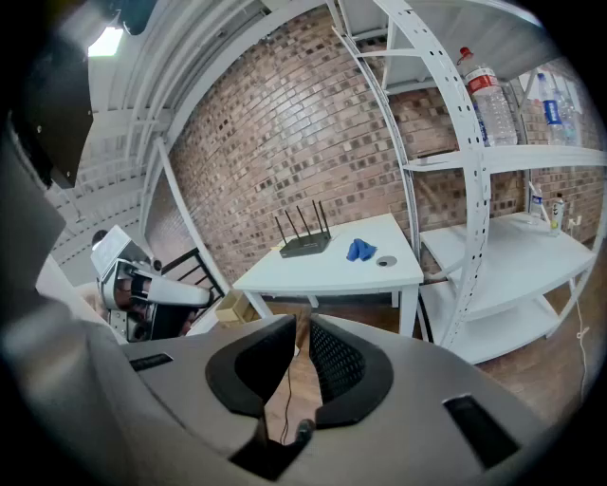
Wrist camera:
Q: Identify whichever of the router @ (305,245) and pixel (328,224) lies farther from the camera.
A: Pixel (328,224), it's more distant.
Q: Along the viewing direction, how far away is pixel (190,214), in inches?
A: Pixel (190,214) sits about 68.1 inches away.
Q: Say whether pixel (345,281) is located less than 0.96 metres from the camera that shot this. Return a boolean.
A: true
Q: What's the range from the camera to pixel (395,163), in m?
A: About 0.690 metres from the camera.
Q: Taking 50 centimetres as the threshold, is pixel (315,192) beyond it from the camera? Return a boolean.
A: true
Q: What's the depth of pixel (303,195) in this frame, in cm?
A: Approximately 100.0 centimetres.
